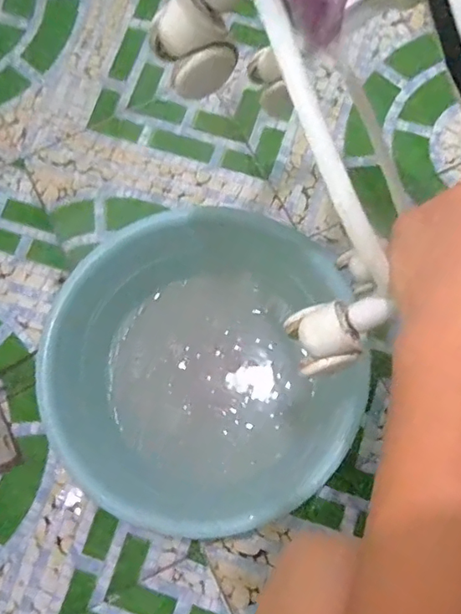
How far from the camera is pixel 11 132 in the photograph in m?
0.81

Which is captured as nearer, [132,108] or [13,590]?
[13,590]

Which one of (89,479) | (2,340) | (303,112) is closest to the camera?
(303,112)

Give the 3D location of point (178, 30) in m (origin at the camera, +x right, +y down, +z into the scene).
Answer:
(-0.031, -0.168, 0.343)

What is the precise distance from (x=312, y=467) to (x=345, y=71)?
416 mm

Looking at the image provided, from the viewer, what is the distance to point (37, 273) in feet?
2.41

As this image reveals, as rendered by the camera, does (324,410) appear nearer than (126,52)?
Yes

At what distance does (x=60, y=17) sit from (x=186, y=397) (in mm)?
682

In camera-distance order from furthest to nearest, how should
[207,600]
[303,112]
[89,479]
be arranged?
[207,600], [89,479], [303,112]

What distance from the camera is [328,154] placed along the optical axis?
0.957 feet

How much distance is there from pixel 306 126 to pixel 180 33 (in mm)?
114

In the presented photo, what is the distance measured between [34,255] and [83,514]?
0.35m

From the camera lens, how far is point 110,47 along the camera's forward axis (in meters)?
0.82

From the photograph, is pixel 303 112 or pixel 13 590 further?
pixel 13 590

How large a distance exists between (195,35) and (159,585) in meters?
0.56

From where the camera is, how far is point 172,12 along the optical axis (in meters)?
0.34

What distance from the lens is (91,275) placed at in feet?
2.05

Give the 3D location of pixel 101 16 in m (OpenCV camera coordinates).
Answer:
(-0.192, -0.433, 0.844)

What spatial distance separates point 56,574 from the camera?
24.08 inches

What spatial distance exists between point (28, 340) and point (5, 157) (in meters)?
0.28

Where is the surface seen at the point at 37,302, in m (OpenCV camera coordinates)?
(-0.260, -0.003, 0.723)

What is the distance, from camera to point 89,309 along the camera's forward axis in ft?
2.06

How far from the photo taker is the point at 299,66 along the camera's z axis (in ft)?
0.95
